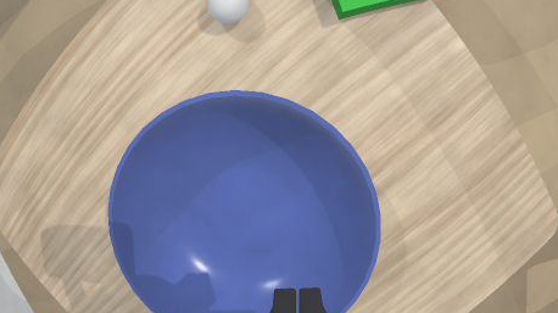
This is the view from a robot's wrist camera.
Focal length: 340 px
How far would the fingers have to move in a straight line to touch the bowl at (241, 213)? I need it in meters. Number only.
0.128

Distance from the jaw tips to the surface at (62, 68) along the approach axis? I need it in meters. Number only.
0.124

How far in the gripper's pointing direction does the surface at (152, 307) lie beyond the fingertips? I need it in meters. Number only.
0.074

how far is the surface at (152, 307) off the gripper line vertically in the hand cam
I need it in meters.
down: 0.051

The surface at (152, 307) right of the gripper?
no

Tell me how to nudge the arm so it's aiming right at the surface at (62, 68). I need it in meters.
left: 0.182 / up: 0.113

